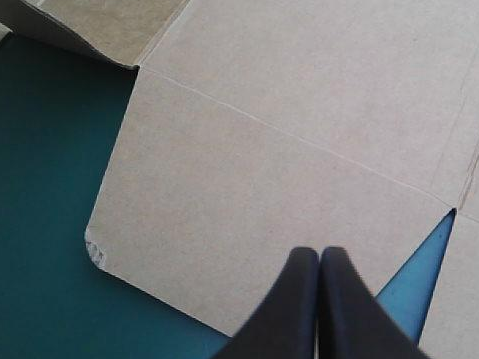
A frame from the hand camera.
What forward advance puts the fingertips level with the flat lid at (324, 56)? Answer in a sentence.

For the fingertips to be even with the flat lid at (324, 56), the arm must advance 0.182 m.

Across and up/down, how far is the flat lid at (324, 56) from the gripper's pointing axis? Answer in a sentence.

To line the gripper up with the flat lid at (324, 56) in its own frame, it should move 0.005 m right and 0.025 m up.

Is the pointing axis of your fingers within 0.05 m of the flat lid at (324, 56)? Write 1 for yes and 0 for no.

1

